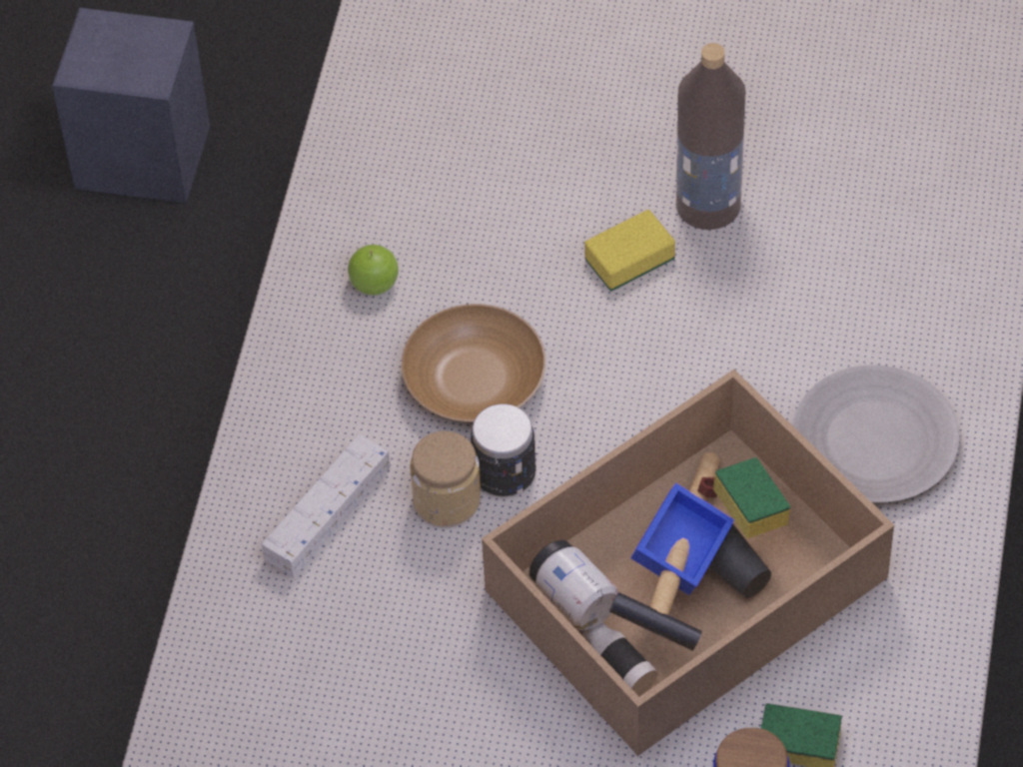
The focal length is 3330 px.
### Work out how far the cup at [740, 564] is from the camera's viewpoint. [metres] Reply in plain English.
The distance between the camera and the cup at [740, 564] comes out to 4.07 metres.

### Tell me how far into the scene the nut at [706, 487] sits, measured from the camera. [metres] Reply in plain English.
In camera coordinates, the nut at [706, 487] has a depth of 4.13 metres.

### What's the distance between the cup at [740, 564] and the bottle at [621, 657]? [metres] Reply in plain English.
The real-world distance between the cup at [740, 564] and the bottle at [621, 657] is approximately 0.19 metres.

### The sponge at [751, 497]: more than 5.5 metres from the lens or not?
no

### Estimate how far the sponge at [751, 497] lies from point [850, 585] in the physical scene. [metres] Reply in plain English.
The 3D distance between point [850, 585] and the sponge at [751, 497] comes to 0.16 metres.

### depth from camera for the bottle at [621, 657]
[metres] Reply in plain English.
The z-distance from the camera to the bottle at [621, 657] is 4.01 metres.

### What's the camera depth reading for point [664, 297]? [metres] Reply in plain English.
The distance between the lens and point [664, 297] is 4.38 metres.

### What depth does the camera see point [789, 132] at? [metres] Reply in plain English.
The distance from the camera to point [789, 132] is 4.54 metres.

